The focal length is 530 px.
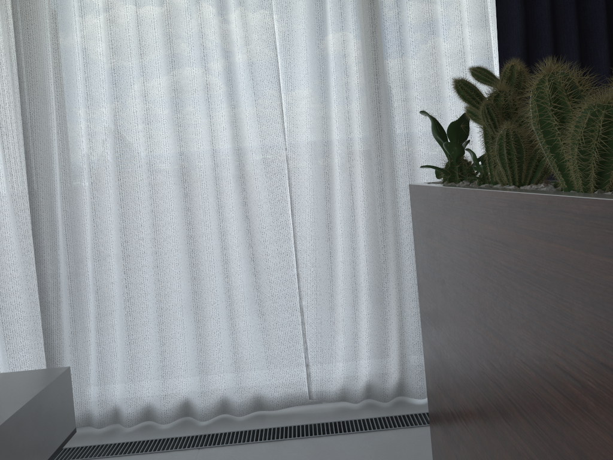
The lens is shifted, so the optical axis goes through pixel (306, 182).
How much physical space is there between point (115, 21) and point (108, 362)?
1.45m

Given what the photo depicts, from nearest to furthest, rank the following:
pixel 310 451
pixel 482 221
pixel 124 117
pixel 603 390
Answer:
pixel 603 390 → pixel 482 221 → pixel 310 451 → pixel 124 117

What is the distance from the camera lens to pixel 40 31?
7.41 ft

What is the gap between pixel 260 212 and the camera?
2.29m

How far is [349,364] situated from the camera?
229 centimetres

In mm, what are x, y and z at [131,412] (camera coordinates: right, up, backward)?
(-743, -977, -2251)

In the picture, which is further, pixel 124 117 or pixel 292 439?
pixel 124 117

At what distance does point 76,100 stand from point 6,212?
1.91ft

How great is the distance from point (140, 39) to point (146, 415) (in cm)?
162

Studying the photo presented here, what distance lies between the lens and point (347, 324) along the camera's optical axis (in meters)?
2.30

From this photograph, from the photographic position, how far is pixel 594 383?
62 centimetres

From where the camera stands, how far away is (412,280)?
2.27 metres

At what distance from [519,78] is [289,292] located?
4.84 feet

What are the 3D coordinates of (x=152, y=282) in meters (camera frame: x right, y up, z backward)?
(-0.66, -0.43, -2.26)

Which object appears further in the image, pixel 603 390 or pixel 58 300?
pixel 58 300

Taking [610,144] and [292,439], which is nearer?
[610,144]

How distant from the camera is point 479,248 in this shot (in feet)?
3.20

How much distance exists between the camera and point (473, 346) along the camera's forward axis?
41.9 inches

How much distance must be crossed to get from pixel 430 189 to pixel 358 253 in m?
1.02

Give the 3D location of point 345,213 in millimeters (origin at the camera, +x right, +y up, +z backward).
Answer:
(167, -133, -2293)

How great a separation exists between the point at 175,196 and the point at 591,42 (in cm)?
189

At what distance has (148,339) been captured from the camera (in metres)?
2.29

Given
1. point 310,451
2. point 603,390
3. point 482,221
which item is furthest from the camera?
point 310,451
